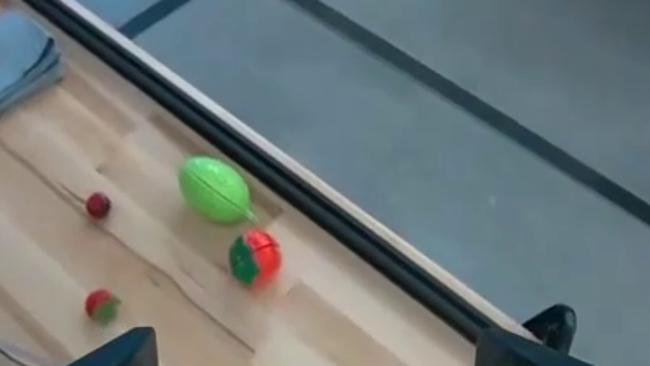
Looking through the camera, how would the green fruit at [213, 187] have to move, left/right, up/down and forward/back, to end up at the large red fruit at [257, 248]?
right: 0.039 m, then down: 0.052 m, then back: 0.026 m
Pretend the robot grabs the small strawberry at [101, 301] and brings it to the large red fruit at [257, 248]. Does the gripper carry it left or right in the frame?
right
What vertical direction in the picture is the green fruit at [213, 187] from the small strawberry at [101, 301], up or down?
up
